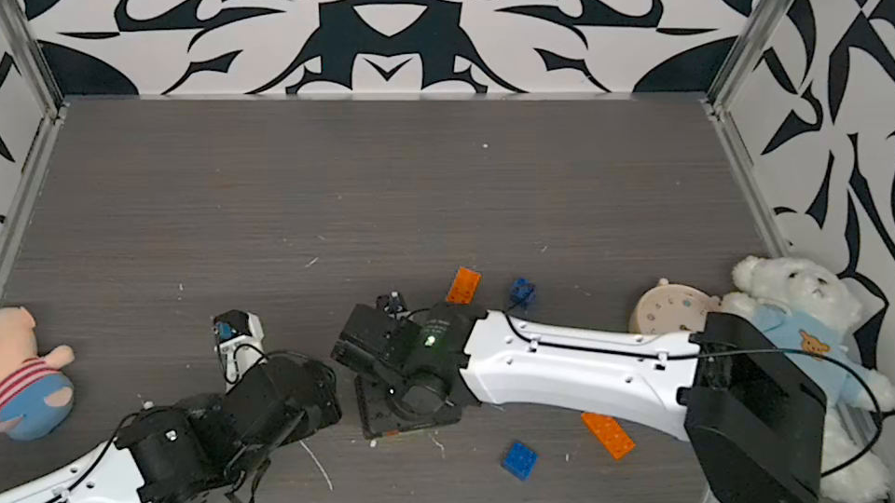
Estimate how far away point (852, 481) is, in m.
0.760
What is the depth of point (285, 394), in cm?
60.1
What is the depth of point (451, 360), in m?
0.584
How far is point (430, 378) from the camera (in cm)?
59.6
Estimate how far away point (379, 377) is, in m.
0.647
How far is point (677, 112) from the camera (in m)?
1.243
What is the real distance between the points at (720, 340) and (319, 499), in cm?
52.0
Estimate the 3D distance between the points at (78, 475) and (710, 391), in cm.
46.3
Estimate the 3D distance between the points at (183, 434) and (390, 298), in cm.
28.1
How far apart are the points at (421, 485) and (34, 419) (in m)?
0.457
